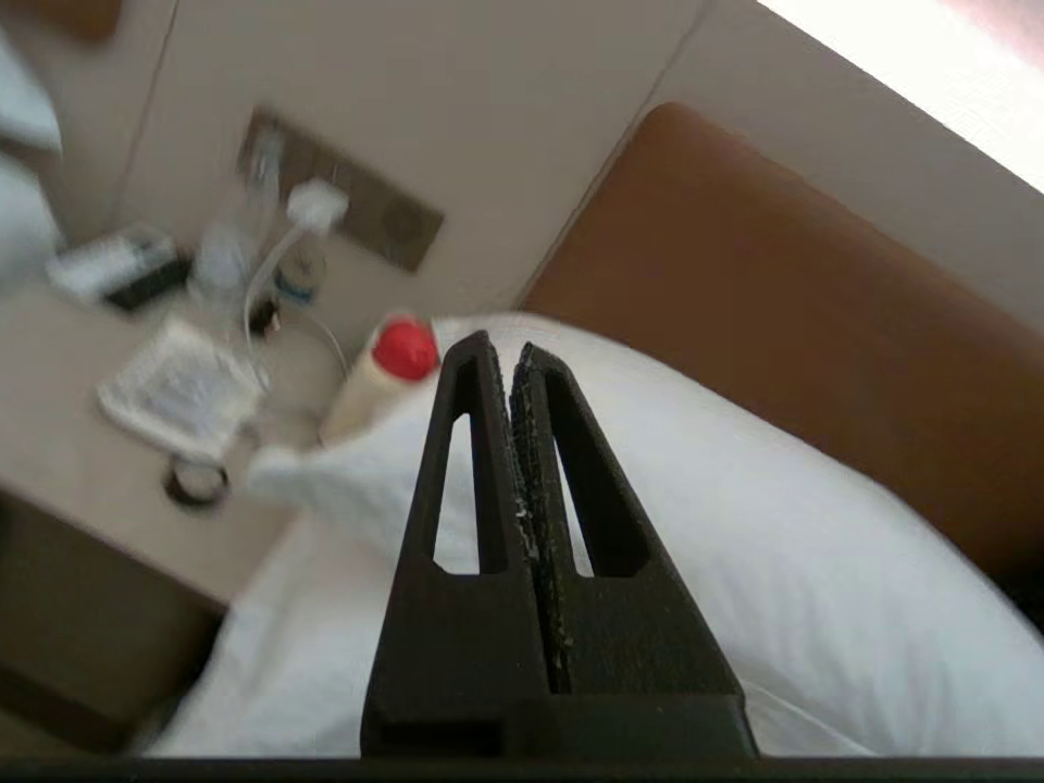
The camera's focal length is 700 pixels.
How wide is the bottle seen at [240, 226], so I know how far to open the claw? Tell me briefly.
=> Looks like 7.4 cm.
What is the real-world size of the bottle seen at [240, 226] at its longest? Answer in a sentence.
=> I'd guess 23.5 cm.
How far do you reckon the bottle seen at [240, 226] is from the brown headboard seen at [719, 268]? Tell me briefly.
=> Around 61.3 cm, point to point.
